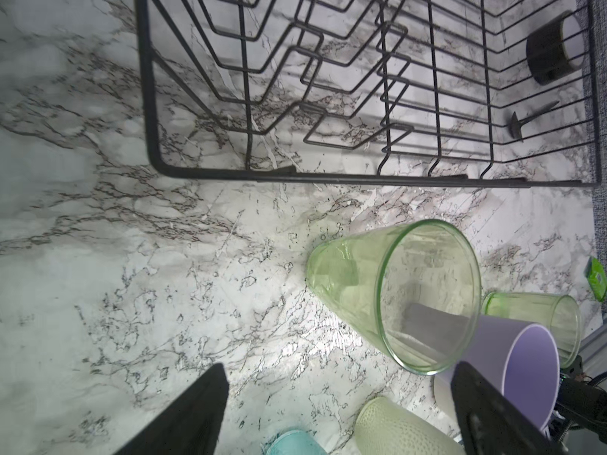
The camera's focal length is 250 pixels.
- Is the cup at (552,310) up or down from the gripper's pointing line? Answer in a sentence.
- In the gripper's frame, pointing straight at the cup at (552,310) requires the gripper to move down.
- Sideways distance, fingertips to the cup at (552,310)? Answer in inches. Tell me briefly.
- Roughly 10.1 inches to the right for the cup at (552,310).
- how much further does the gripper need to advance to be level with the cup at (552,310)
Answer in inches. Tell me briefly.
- Approx. 6.5 inches.
